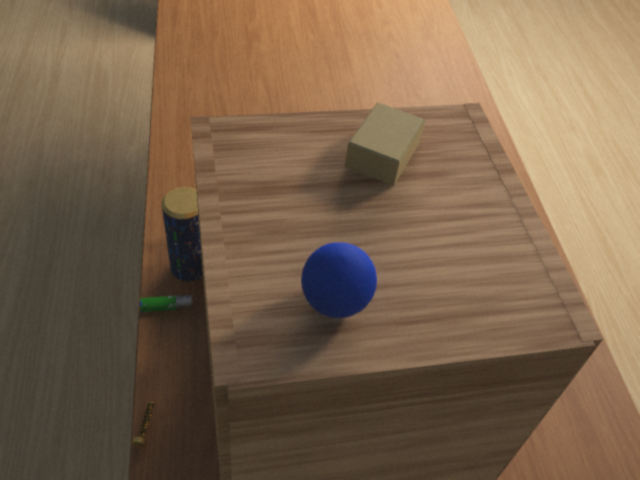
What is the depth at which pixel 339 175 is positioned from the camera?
0.531 metres

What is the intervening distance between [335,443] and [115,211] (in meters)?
1.416

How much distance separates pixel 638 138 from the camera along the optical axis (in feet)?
7.119

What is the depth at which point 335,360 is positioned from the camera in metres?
0.421

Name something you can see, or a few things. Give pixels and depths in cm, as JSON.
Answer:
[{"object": "block", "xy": [384, 143], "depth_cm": 51.9}, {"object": "bolt", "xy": [143, 428], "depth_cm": 74.9}]

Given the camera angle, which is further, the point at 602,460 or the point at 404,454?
the point at 602,460

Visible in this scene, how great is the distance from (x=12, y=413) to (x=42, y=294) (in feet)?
0.999

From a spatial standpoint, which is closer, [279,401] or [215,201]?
[279,401]

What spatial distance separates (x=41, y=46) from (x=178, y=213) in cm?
172.3

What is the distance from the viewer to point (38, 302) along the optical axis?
1.570m

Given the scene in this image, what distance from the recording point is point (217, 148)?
0.539m

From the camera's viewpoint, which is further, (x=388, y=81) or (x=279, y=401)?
(x=388, y=81)

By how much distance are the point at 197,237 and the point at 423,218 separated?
400 millimetres

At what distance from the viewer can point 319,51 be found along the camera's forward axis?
1275 millimetres

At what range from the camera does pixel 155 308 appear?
0.852 metres

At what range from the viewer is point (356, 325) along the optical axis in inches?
17.31

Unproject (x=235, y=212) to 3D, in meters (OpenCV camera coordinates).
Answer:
(-0.063, -0.020, 0.496)

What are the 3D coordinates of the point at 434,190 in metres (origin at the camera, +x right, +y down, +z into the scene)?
(0.091, -0.039, 0.529)
